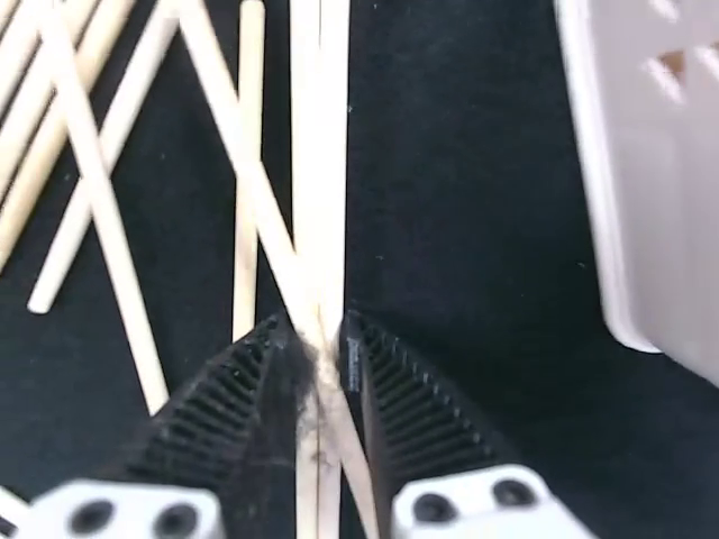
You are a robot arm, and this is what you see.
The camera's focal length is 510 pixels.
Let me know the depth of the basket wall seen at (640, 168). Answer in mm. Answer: 124 mm
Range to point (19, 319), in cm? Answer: 14.1 cm
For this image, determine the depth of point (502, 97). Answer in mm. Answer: 136 mm
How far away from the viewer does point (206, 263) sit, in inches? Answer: 5.5 in
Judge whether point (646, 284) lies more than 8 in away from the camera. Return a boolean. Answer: false
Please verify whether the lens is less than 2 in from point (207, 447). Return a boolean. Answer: false
